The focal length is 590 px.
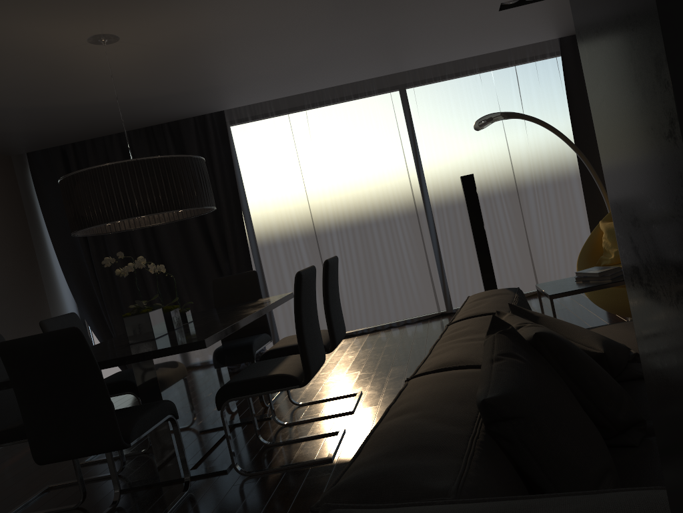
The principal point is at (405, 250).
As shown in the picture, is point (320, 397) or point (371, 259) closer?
point (320, 397)

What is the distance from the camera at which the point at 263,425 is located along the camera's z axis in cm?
380

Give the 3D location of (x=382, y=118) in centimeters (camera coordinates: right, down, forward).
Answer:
(-24, -138, 613)

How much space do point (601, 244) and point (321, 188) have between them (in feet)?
9.43

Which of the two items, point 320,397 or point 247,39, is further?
point 320,397

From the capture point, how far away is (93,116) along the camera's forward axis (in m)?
4.93

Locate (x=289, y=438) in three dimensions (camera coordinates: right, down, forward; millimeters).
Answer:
(-684, 1096, 3427)

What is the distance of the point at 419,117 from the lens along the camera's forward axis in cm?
622

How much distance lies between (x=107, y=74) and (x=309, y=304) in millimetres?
2336

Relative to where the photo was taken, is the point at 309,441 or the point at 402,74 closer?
the point at 309,441

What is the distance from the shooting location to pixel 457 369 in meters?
1.62

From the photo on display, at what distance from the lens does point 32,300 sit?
5.49 m

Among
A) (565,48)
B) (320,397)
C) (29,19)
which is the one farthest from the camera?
(565,48)

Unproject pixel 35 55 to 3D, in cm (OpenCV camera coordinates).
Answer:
(-217, -114, 344)

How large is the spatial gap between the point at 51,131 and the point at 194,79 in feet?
5.23

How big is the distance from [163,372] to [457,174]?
3.86 meters

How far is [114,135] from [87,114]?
1.05 m

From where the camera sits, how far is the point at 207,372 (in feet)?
12.1

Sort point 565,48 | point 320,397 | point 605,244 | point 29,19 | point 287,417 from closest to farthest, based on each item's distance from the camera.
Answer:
point 29,19 → point 287,417 → point 320,397 → point 605,244 → point 565,48

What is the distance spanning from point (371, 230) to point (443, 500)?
542cm

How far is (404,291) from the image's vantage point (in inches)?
246

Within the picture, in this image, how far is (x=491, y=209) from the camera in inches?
245

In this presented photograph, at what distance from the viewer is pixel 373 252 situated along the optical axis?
20.5 ft
